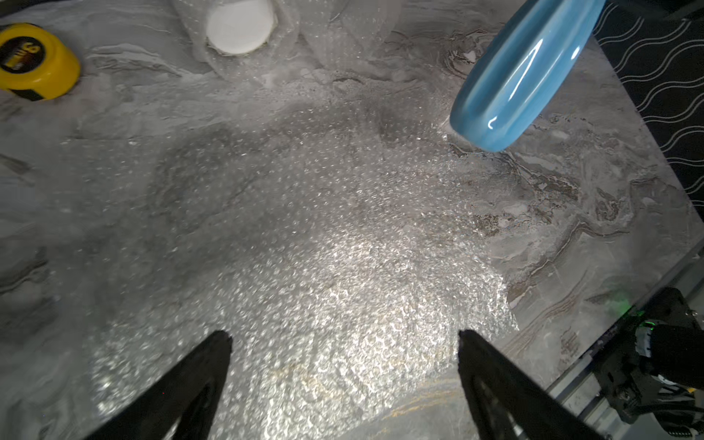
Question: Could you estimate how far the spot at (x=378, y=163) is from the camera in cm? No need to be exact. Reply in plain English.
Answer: It's about 29 cm away.

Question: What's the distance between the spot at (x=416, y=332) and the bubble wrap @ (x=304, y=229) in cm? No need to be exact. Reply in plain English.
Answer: 16 cm or so.

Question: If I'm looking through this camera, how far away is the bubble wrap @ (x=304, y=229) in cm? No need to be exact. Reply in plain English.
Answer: Maybe 26 cm.

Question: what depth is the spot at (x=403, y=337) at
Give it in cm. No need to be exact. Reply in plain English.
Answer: Approximately 26 cm.

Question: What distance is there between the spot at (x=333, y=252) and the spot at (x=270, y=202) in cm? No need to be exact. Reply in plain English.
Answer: I'd say 8 cm.

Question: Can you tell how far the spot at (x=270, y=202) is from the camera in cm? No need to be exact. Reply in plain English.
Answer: The spot at (x=270, y=202) sits about 26 cm away.

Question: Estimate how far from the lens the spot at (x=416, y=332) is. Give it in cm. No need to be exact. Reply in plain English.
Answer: Looks like 26 cm.

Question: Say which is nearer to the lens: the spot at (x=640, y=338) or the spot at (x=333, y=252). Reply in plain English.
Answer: Pretty sure it's the spot at (x=333, y=252).

